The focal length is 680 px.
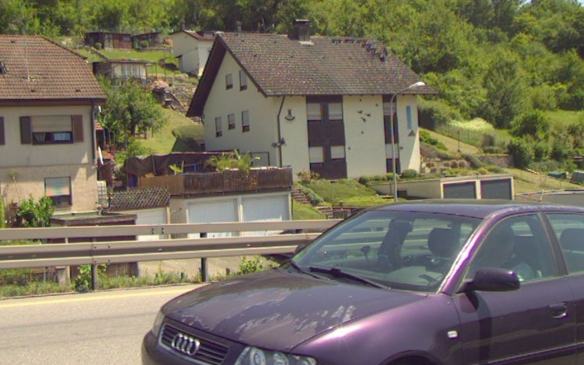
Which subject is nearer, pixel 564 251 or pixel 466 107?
pixel 564 251

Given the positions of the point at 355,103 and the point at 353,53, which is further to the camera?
the point at 353,53

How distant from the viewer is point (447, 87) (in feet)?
253

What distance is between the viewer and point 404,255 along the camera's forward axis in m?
5.32

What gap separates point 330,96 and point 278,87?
470 cm

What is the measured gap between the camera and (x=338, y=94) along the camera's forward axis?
155 feet

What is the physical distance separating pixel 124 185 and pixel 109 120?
949 cm

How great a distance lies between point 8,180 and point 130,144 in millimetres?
12508

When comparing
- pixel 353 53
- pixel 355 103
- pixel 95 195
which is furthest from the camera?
pixel 353 53

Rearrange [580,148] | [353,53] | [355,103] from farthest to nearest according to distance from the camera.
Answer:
1. [580,148]
2. [353,53]
3. [355,103]

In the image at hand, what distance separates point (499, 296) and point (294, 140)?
41.0m

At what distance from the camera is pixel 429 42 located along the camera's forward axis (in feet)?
270

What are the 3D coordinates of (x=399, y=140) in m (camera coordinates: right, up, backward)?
(7.47, 2.87, -50.16)

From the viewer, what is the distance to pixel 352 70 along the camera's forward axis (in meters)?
48.8

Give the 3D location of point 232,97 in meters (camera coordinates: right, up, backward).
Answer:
(-4.31, 5.81, -48.08)

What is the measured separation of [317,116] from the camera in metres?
46.1

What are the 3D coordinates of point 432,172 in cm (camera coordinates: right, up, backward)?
(857, 59, -4439)

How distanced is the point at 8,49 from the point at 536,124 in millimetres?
61624

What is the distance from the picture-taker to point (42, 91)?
2928cm

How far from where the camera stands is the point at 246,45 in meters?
46.5

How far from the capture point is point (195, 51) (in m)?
72.9

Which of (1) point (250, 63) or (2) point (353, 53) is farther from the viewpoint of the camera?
(2) point (353, 53)

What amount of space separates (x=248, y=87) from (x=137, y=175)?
12285mm
